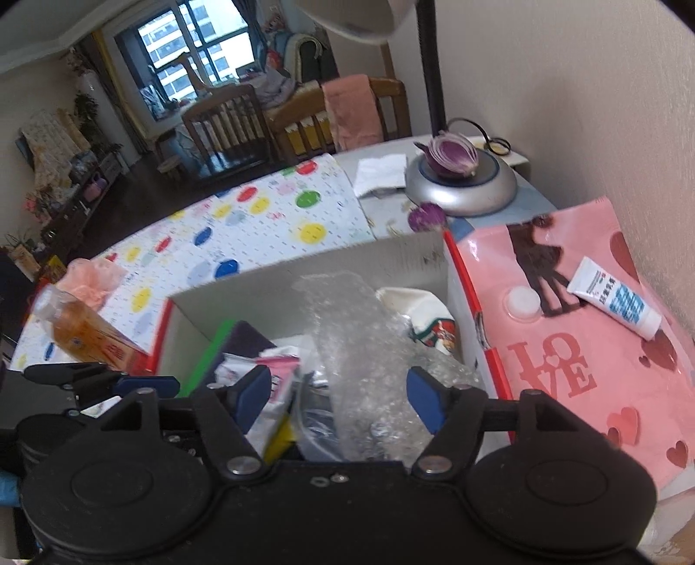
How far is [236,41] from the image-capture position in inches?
132.57

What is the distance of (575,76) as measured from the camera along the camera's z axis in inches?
10.54

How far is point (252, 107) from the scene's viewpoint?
1550 millimetres

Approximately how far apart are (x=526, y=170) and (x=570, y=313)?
33.5cm

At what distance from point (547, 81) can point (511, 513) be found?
21.12 inches

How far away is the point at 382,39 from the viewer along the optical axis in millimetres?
225

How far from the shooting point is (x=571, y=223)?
0.989 feet

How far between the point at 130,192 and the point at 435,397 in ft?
13.39

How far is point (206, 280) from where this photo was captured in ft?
1.54

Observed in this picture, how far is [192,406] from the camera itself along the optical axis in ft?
0.27

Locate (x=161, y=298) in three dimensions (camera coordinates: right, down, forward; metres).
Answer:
(-0.294, 0.003, 0.475)

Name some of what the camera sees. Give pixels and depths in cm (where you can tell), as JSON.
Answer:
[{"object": "polka-dot cloth", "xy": [243, 235], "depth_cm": 51.4}, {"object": "cut red onion", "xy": [451, 156], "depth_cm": 39.1}, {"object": "bubble wrap", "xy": [357, 347]}, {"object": "box", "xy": [390, 265], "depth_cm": 28.9}, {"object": "orange bottle", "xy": [87, 330], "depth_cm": 28.7}, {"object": "pink puff", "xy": [90, 278], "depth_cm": 49.1}]

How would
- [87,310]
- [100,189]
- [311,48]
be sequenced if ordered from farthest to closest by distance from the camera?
[100,189] > [311,48] > [87,310]

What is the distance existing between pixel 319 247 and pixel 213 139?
1.65m

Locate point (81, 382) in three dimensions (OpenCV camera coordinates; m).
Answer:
(-0.184, 0.061, 0.170)

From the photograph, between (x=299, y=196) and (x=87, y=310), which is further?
(x=299, y=196)

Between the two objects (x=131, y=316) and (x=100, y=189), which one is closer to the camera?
(x=131, y=316)

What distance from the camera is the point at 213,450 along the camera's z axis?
0.192 ft
